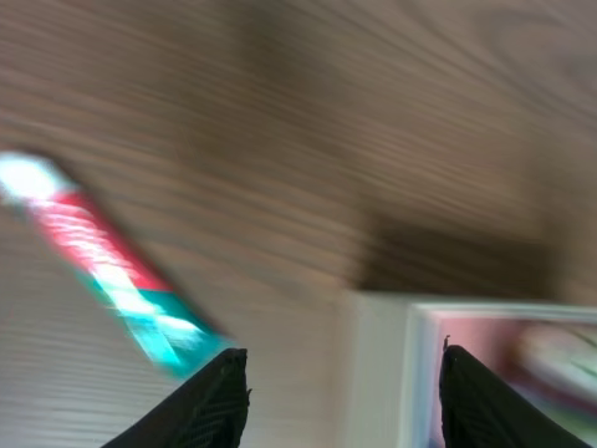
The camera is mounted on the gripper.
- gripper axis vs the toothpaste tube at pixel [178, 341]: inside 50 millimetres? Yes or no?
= No
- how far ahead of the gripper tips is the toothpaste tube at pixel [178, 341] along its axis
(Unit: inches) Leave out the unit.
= 4.0
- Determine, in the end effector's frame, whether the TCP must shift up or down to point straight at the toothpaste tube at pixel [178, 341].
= down
